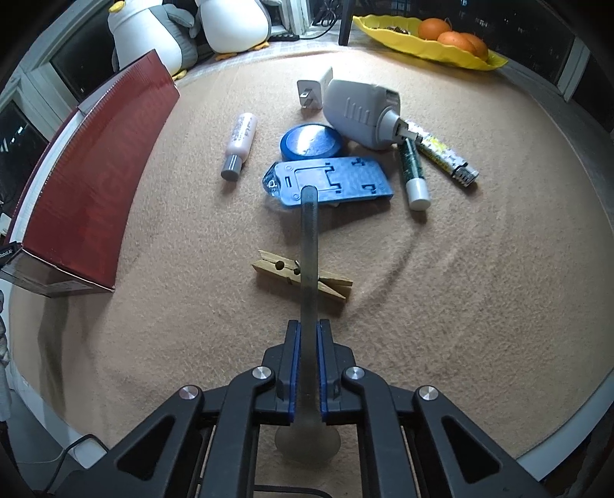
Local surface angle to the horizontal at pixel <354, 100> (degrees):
55 deg
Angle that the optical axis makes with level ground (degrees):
66 deg
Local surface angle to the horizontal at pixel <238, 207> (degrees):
0 deg
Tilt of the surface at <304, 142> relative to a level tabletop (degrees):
2 deg
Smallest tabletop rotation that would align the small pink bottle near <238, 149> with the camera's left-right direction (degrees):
85 deg
